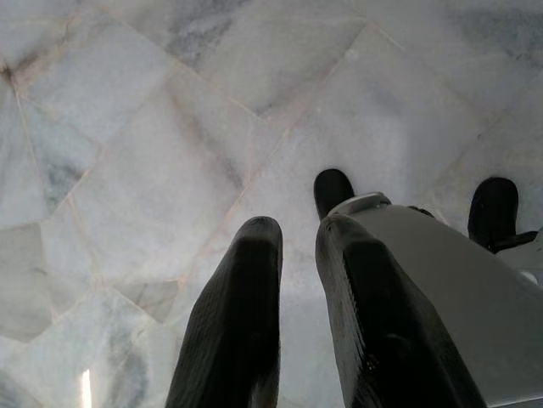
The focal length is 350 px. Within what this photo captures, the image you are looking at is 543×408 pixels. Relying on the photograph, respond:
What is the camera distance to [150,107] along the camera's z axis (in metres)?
0.69

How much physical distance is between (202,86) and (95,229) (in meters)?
0.38

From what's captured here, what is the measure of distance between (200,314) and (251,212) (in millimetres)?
618

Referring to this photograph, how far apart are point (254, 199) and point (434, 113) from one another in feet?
1.21

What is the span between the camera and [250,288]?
64mm

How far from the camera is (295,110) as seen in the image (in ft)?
2.14

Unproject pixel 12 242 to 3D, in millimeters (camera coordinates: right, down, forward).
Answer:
(-588, 90, 769)

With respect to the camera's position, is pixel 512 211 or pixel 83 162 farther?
pixel 83 162

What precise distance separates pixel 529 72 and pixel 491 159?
0.16 meters

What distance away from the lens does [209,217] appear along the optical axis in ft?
2.28

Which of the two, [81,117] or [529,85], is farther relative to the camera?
[81,117]

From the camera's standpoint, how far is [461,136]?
0.62 metres

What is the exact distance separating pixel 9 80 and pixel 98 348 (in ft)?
2.01

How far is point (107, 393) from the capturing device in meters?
0.77

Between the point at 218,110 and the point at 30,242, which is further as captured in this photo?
the point at 30,242

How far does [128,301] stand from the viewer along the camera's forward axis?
29.12 inches

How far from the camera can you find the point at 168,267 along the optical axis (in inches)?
28.29

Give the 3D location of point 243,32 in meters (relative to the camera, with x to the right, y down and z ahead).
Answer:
(-0.057, -0.323, 0.656)

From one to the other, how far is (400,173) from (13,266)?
857 mm

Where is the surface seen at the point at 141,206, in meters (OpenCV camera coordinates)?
(-0.276, 0.008, 0.716)

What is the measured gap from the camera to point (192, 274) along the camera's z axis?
712 mm
